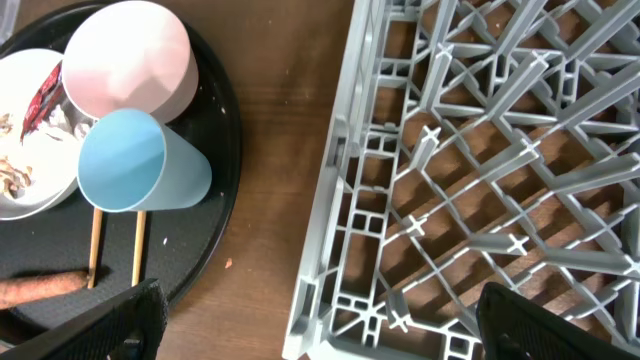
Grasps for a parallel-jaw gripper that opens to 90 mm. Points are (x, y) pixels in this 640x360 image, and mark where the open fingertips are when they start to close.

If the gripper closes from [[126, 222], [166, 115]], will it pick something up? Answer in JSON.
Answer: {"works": true}

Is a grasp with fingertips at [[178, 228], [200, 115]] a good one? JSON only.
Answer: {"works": false, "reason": "slips"}

